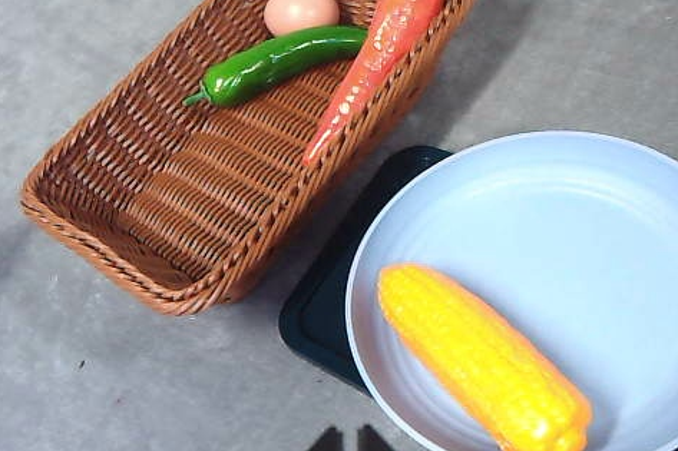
The carrot at x=373, y=63 lies at a distance from the green pepper at x=277, y=63 of about 0.09 m.
Of the two, the corn and the carrot, the farther is the carrot.
In the real world, the longest dimension of the green pepper is about 0.14 m.
